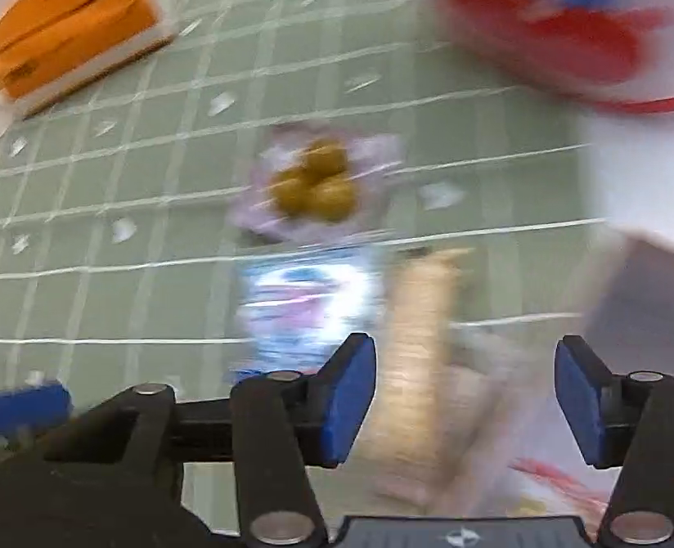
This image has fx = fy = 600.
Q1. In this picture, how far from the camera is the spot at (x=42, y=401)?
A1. 10.4 inches

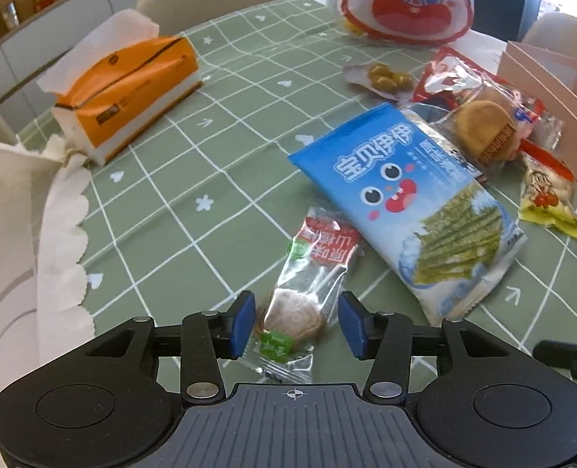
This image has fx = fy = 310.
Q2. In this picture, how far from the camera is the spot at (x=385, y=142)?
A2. 7.6 inches

